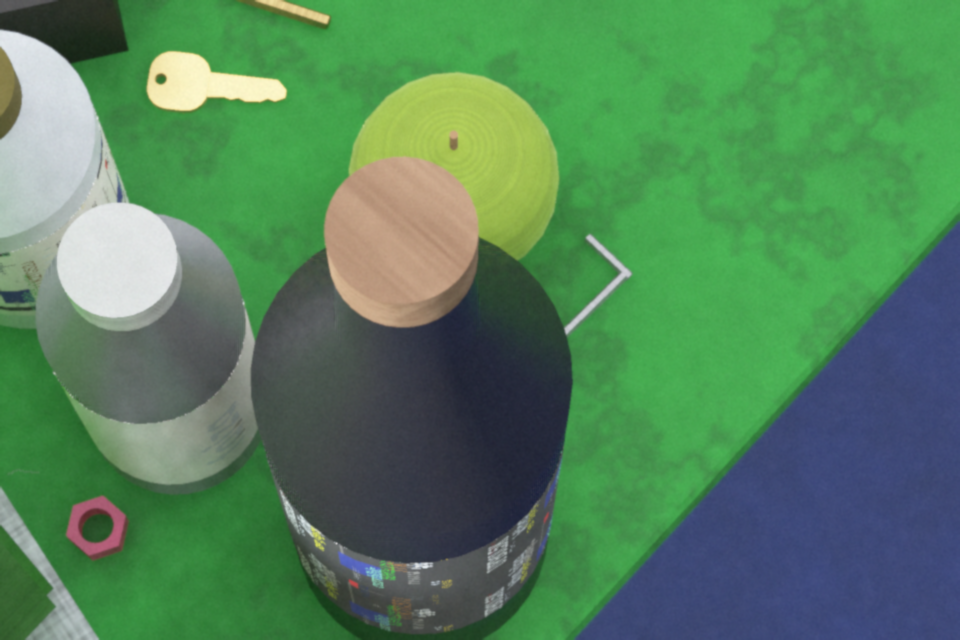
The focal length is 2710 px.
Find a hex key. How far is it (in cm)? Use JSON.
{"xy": [605, 290], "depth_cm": 83.5}
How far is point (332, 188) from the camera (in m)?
0.85
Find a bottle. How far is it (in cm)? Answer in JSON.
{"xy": [413, 411], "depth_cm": 59.1}
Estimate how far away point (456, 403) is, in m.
0.59
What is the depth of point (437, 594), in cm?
70.7
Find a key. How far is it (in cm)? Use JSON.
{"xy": [203, 84], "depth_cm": 85.2}
